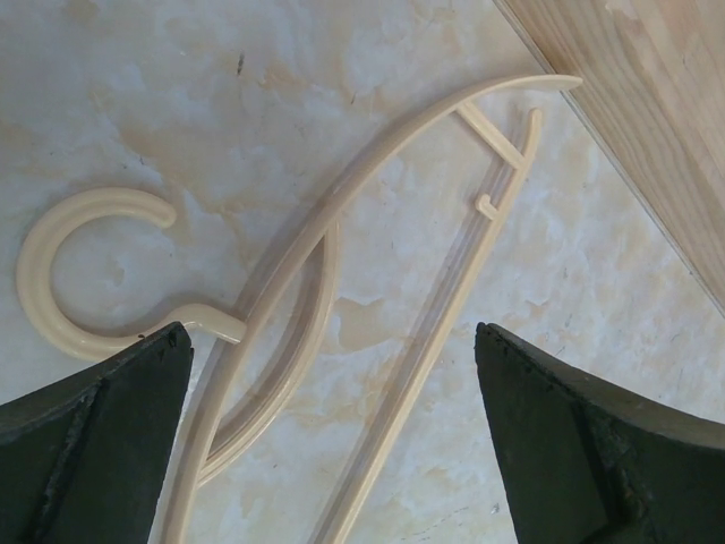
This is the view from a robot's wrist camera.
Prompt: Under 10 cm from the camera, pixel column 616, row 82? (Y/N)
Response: N

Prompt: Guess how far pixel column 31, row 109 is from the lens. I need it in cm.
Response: 15.6 cm

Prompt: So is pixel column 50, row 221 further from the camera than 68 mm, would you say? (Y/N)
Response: Y

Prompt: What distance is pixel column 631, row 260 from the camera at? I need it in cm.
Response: 40.6 cm

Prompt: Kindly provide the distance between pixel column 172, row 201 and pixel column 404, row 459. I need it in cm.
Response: 20.1 cm

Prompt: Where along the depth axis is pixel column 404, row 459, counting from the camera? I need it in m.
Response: 0.293 m

